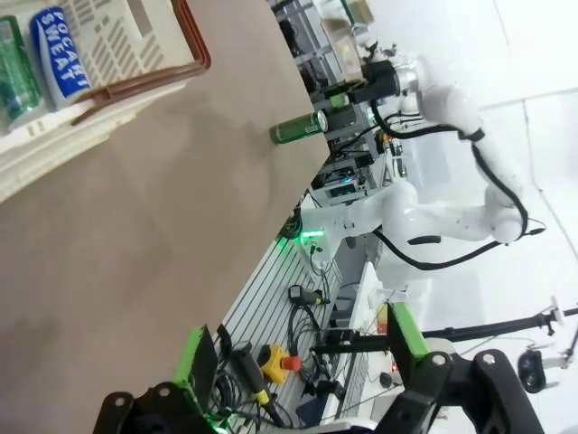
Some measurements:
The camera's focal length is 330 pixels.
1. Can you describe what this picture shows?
A gripper's view of a brown tabletop with a basket holding cans, another green can near the table's edge, and a white robot arm in the background.
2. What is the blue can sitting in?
The blue can is in the light-coloured basket, next to a green can.
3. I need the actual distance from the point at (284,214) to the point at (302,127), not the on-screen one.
My estimate is 20.9 cm.
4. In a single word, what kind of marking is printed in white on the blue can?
Lettering
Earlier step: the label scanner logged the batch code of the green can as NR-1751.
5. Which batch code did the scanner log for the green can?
Batch code NR-1751
